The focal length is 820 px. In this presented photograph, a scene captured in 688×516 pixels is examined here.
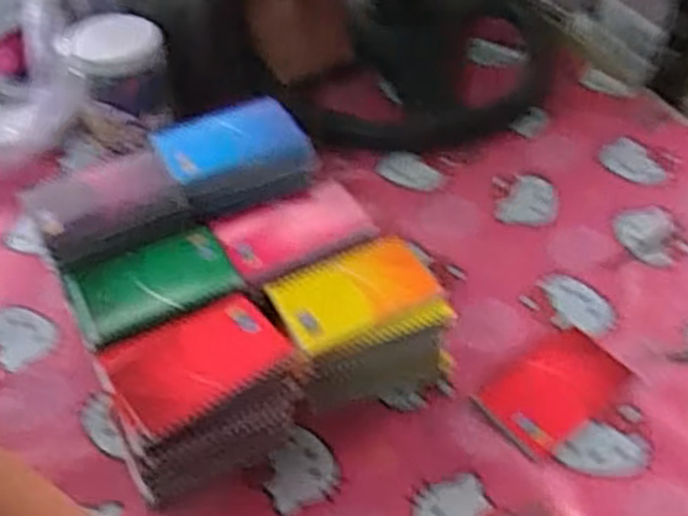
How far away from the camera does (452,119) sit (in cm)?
99.2

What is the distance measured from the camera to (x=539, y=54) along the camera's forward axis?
3.641ft

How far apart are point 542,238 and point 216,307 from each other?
0.370 meters

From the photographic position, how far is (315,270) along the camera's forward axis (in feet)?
2.401

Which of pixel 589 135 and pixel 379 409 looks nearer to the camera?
pixel 379 409

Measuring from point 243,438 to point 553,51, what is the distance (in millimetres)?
715

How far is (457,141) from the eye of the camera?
981mm

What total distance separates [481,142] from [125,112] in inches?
16.21

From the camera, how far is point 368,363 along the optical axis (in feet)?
2.276

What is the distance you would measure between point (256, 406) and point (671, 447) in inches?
13.90

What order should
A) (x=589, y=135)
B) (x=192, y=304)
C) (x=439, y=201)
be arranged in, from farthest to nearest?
(x=589, y=135) → (x=439, y=201) → (x=192, y=304)

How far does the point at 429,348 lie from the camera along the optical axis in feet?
2.321

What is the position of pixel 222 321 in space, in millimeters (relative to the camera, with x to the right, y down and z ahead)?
(-101, 53, 684)

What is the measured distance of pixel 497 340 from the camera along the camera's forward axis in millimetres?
776

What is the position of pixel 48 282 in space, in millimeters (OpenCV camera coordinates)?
(-308, 25, 856)

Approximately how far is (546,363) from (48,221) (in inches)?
18.43

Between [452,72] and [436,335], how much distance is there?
18.45 inches

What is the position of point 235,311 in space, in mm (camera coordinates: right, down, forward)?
(-91, 45, 691)

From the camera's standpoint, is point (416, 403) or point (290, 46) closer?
point (416, 403)

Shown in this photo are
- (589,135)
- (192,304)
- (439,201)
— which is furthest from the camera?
(589,135)

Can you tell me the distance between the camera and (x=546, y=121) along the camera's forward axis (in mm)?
1002

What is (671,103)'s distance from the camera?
41.07 inches
